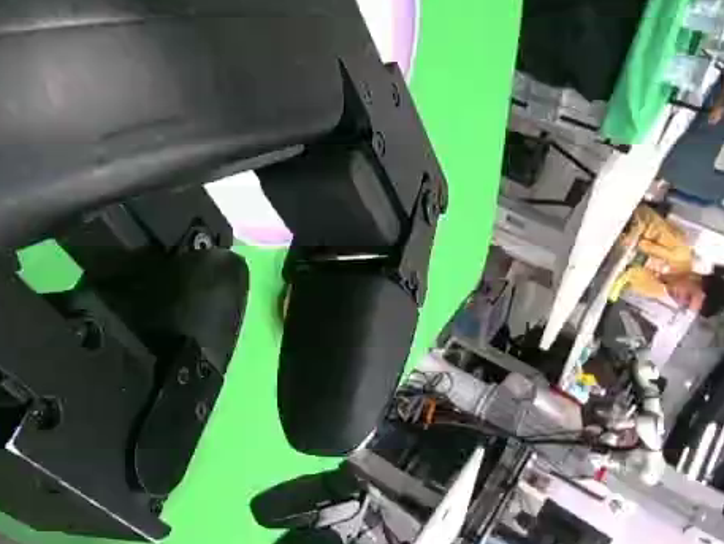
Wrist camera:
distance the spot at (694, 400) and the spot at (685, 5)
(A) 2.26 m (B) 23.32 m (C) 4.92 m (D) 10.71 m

(C)

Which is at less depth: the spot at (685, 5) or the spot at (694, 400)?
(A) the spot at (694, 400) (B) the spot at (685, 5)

(B)

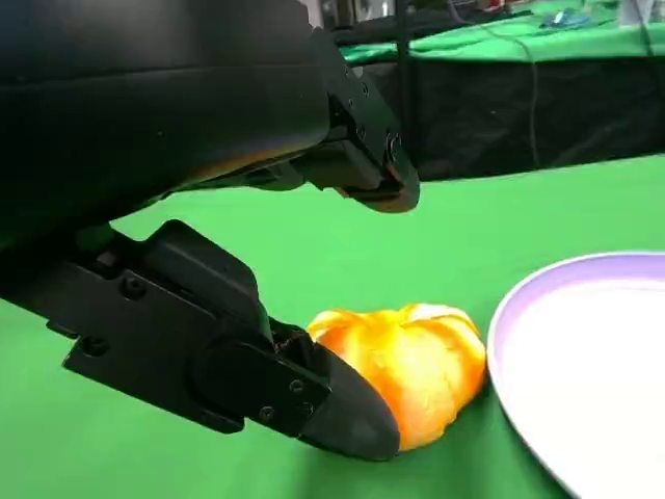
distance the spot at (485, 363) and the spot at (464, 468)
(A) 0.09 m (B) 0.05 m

(B)

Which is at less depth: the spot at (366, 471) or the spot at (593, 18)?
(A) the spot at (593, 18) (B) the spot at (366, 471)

(B)

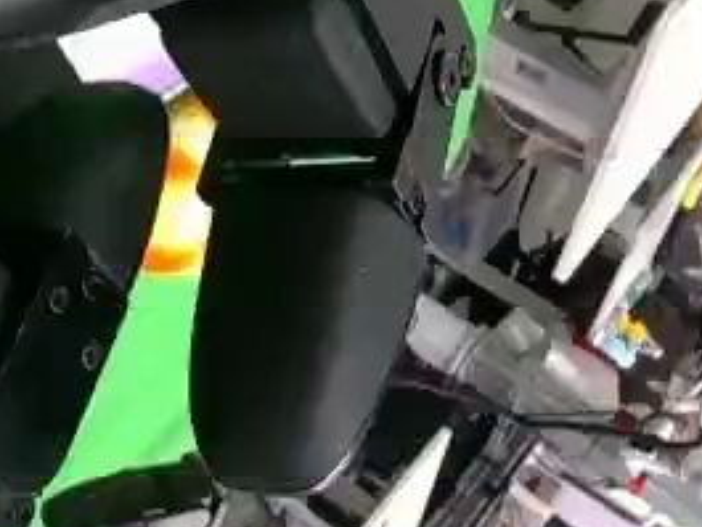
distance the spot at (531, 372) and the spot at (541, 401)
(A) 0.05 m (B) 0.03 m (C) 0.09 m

(C)

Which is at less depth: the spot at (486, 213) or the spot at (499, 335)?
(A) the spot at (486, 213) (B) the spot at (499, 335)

(B)

